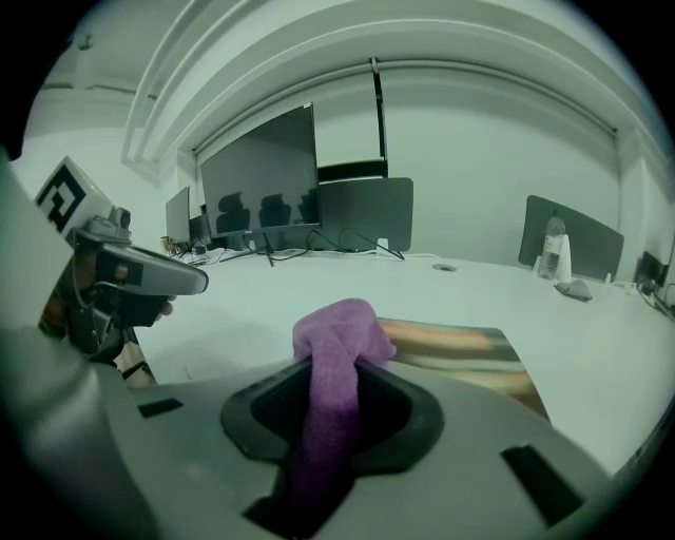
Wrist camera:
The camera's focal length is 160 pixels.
Operator: How far back from the lens is the cloth at pixel (332, 360)? [cm]
Robot: The cloth at pixel (332, 360) sits about 8 cm away.
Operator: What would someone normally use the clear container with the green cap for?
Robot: Holding drinks such as water
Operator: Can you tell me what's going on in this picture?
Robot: A gripper holds a purple cloth over a white desk in an office, with a monitor, dark panels and a bottle in the background and another gripper-like device on the left.
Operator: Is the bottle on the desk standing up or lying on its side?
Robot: The bottle is standing upright.
Operator: please estimate depth for the spot at (292, 307)
[cm]
Robot: That's 25 cm.
Operator: In this image, which is closer: the spot at (396, 382) or the spot at (339, 153)?
Robot: That would be the spot at (396, 382).
